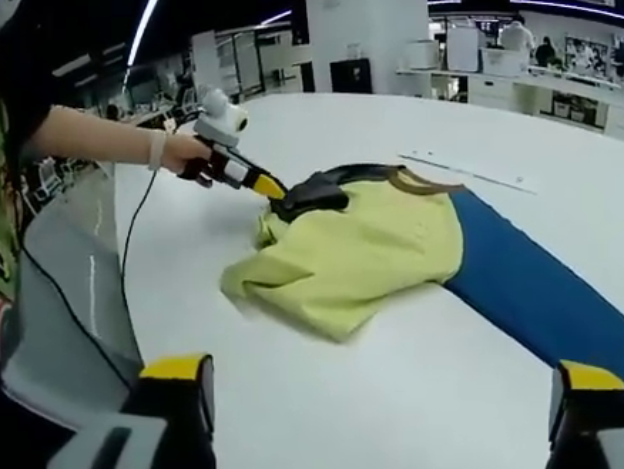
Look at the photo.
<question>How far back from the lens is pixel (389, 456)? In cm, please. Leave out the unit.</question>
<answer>16.5</answer>
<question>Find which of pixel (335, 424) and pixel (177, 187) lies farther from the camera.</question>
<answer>pixel (177, 187)</answer>
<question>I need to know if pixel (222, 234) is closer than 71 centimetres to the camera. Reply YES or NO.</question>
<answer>YES</answer>
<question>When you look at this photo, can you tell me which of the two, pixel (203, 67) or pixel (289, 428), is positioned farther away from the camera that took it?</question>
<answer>pixel (203, 67)</answer>
